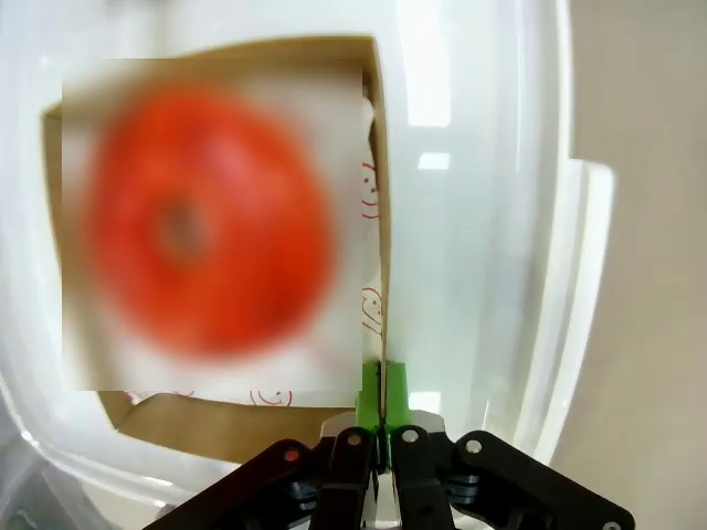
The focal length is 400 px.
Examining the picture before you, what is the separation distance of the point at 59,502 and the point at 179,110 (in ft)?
1.061

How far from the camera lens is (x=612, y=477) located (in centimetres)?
17.2

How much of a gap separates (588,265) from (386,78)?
8.9 cm

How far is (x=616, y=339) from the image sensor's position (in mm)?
146

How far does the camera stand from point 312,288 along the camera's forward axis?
0.123m

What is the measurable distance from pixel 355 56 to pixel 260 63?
2.9cm

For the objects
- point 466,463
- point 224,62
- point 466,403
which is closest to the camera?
point 466,463

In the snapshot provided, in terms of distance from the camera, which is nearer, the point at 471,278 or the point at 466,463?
the point at 466,463

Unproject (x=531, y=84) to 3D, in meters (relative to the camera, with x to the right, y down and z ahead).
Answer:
(0.059, -0.061, 0.113)

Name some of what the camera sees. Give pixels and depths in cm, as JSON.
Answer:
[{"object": "cardboard wall", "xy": [380, 220], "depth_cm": 13.2}, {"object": "donut", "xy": [204, 226], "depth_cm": 11.4}]

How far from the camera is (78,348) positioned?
0.419 ft

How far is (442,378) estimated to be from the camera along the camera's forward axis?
15.3 centimetres

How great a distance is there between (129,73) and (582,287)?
0.536 feet

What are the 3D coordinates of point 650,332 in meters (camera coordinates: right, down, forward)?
(0.133, 0.028, 0.143)

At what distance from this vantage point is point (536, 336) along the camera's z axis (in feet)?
0.416

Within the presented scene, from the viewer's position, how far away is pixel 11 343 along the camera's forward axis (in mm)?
179

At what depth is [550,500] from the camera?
0.230ft

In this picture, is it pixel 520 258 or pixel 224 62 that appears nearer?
pixel 224 62
